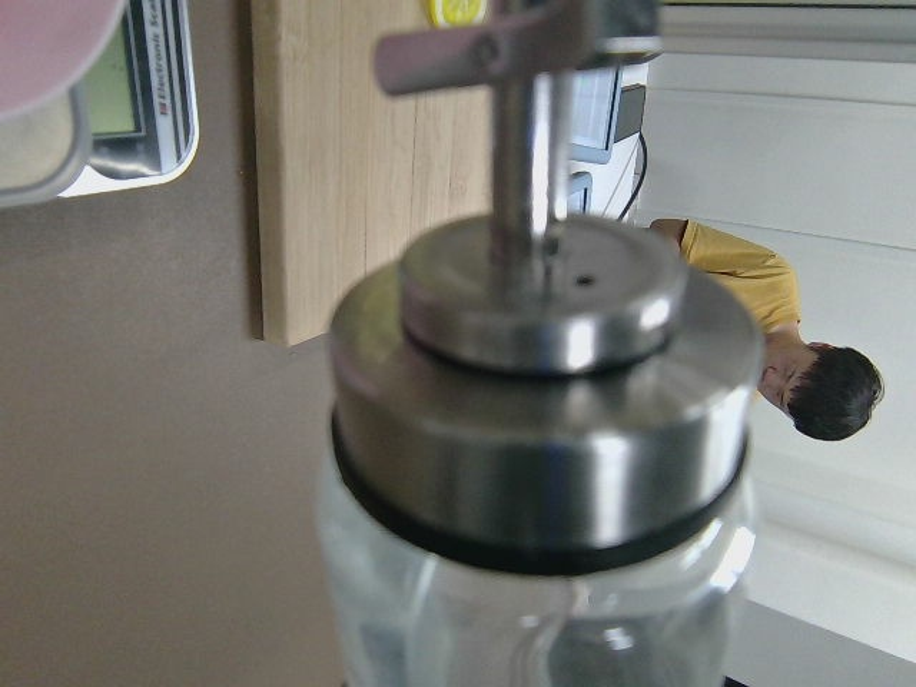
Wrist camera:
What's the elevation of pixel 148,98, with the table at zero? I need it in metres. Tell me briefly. Pixel 148,98 is 0.021 m above the table.
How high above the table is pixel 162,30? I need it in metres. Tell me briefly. Pixel 162,30 is 0.020 m above the table.
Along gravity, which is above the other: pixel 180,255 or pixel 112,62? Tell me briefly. Of pixel 180,255 and pixel 112,62, pixel 112,62 is higher.
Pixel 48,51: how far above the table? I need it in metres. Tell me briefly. Relative to the table, the height of pixel 48,51 is 0.121 m.
